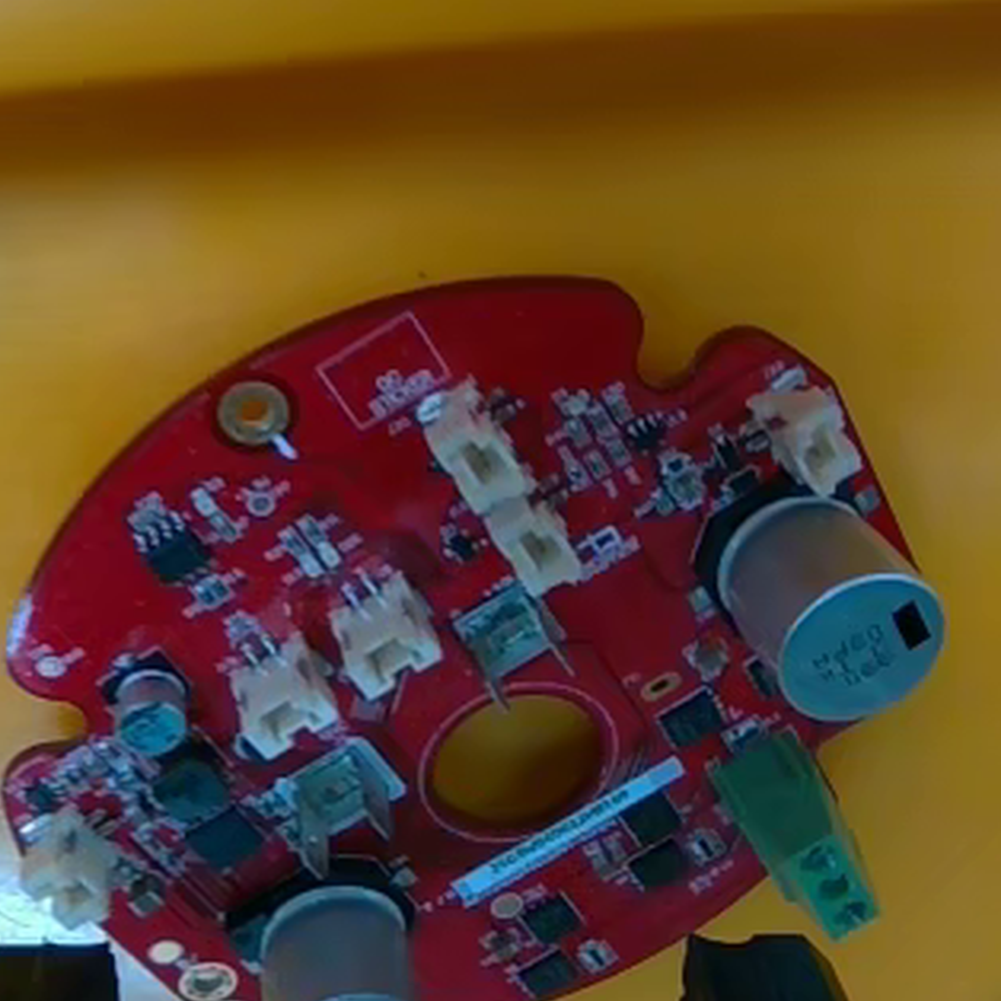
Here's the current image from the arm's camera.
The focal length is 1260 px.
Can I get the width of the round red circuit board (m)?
0.094 metres

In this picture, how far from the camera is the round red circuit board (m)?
0.124 metres

